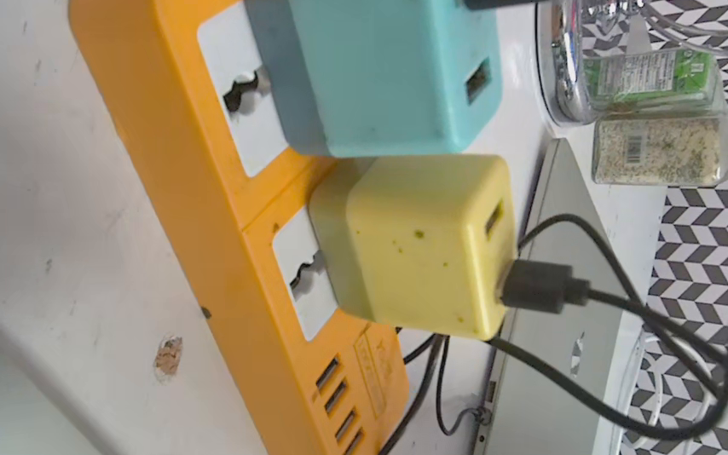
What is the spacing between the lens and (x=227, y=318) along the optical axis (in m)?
0.164

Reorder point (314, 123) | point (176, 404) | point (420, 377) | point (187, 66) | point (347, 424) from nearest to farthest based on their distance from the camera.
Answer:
1. point (187, 66)
2. point (314, 123)
3. point (176, 404)
4. point (347, 424)
5. point (420, 377)

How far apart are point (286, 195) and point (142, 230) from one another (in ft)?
0.134

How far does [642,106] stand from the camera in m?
0.523

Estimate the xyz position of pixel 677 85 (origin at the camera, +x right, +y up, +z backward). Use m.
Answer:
(0.231, 0.102, -0.517)

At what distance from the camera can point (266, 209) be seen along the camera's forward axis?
14.6 cm

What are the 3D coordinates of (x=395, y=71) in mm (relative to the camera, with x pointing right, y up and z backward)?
(5, 31, -128)

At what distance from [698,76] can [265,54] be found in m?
0.468

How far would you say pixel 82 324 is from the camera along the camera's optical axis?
0.134 m

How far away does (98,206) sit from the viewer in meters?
0.137

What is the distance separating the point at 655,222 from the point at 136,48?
0.841m

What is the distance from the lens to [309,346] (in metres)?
0.166

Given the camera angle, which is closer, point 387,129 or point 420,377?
point 387,129

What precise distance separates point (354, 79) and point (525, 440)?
0.371 meters

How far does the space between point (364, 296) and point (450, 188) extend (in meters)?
0.039

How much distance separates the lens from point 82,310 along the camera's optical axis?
134 millimetres

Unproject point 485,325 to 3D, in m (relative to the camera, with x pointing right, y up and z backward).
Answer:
(0.029, -0.024, -0.156)

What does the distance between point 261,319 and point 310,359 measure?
2.2cm

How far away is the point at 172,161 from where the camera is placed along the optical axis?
0.444 feet

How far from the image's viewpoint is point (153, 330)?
0.512 ft

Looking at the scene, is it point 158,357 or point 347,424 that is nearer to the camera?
point 158,357

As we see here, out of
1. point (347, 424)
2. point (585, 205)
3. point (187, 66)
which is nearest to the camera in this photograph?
point (187, 66)

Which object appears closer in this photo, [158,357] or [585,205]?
[158,357]
